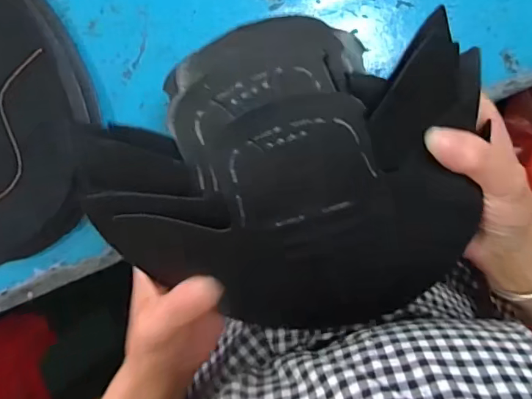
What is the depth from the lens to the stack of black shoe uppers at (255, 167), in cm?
27.8
